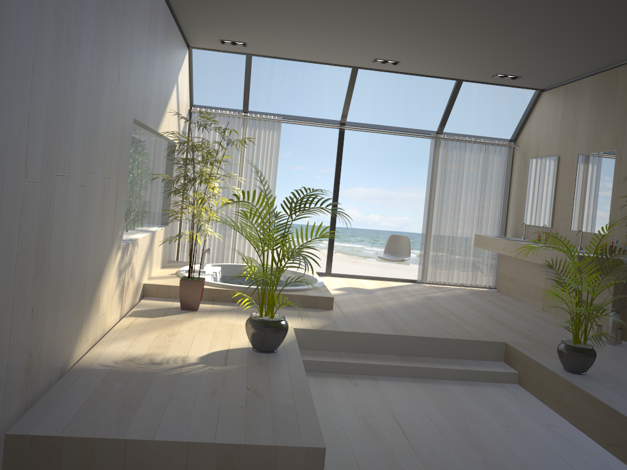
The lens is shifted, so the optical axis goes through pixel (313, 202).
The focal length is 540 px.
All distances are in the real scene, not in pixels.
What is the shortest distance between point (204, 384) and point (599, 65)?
203 inches

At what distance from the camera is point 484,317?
18.4ft

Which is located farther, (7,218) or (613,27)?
(613,27)

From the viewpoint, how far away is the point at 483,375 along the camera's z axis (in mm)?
4347

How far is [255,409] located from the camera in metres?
2.73

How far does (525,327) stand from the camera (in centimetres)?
533

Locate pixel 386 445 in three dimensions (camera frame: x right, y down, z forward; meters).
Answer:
(0.41, 1.37, 3.06)

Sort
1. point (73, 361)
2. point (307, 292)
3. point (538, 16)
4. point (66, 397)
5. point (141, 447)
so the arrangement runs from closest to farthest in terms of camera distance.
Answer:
point (141, 447) < point (66, 397) < point (73, 361) < point (538, 16) < point (307, 292)

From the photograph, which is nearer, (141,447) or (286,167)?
(141,447)

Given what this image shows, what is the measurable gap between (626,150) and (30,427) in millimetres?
5483

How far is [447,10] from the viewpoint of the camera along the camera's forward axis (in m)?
4.55

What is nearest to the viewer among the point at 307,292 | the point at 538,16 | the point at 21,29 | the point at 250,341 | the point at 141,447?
the point at 21,29

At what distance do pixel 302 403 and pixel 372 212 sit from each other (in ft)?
49.5

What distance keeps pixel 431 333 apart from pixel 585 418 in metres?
1.43

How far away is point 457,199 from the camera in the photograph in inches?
297

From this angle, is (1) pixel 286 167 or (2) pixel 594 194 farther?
(1) pixel 286 167

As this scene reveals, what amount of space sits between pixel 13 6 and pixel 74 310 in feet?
5.70

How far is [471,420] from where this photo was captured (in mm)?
3545

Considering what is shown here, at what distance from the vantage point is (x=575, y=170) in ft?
20.3

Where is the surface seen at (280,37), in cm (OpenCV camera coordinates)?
(-36, -177, 580)

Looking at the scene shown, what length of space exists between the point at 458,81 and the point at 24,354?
598 cm

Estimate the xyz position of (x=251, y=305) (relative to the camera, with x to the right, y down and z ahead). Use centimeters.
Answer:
(-42, 69, 366)

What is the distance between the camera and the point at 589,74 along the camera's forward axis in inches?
239
